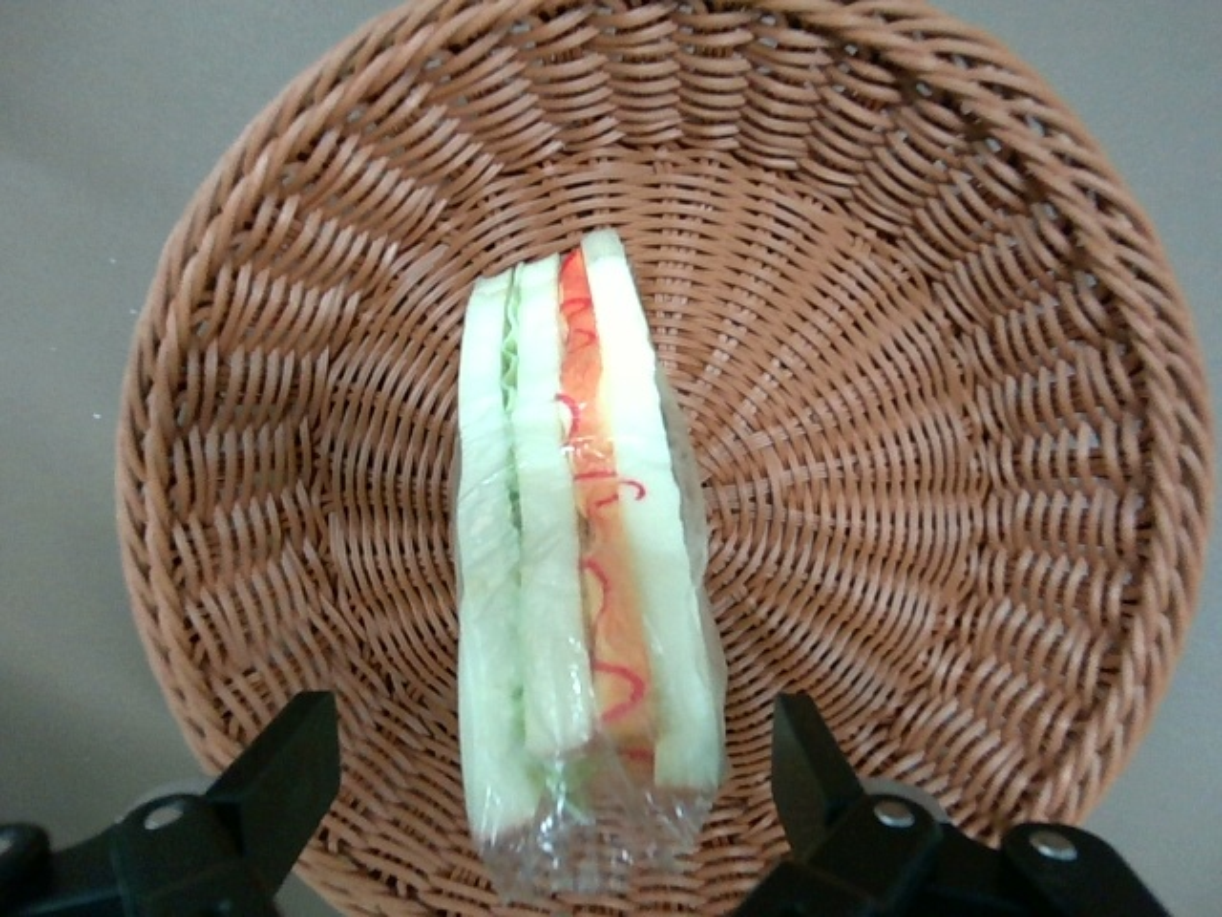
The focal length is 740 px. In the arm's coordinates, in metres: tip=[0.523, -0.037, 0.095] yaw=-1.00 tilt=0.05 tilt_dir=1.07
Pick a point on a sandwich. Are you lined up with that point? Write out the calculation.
Sandwich: pixel (573, 591)
Spot straight below the gripper: (561, 705)
Offset right in the picture: about 0.004 m
Offset up in the picture: about 0.031 m
Picture right, in the arm's axes = (cos(yaw), sin(yaw)) = (cos(-1.00), sin(-1.00)) = (0.540, -0.841)
Picture up, in the arm's axes = (-sin(yaw), cos(yaw)) = (0.841, 0.540)
Move = offset right * picture right + offset up * picture up = 0.004 * (0.540, -0.841) + 0.031 * (0.841, 0.540) = (0.028, 0.013) m
Goal = tip + move = (0.523, -0.037) + (0.028, 0.013) = (0.551, -0.024) m
Distance to move = sqrt(0.028^2 + 0.013^2) = 0.031 m
Lined up (within 0.02 m)? 0.031 >= 0.02, so no
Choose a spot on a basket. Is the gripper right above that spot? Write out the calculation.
Basket: pixel (917, 381)
Spot straight below the gripper: (561, 705)
Offset right in the picture: about 0.105 m
Offset up in the picture: about 0.071 m
Picture right, in the arm's axes = (cos(yaw), sin(yaw)) = (cos(-1.00), sin(-1.00)) = (0.540, -0.841)
Picture up, in the arm's axes = (-sin(yaw), cos(yaw)) = (0.841, 0.540)
Move = offset right * picture right + offset up * picture up = 0.105 * (0.540, -0.841) + 0.071 * (0.841, 0.540) = (0.116, -0.050) m
Goal = tip + move = (0.523, -0.037) + (0.116, -0.050) = (0.639, -0.087) m
Distance to move = sqrt(0.116^2 + (-0.050)^2) = 0.126 m
Lined up (within 0.02 m)? 0.126 >= 0.02, so no
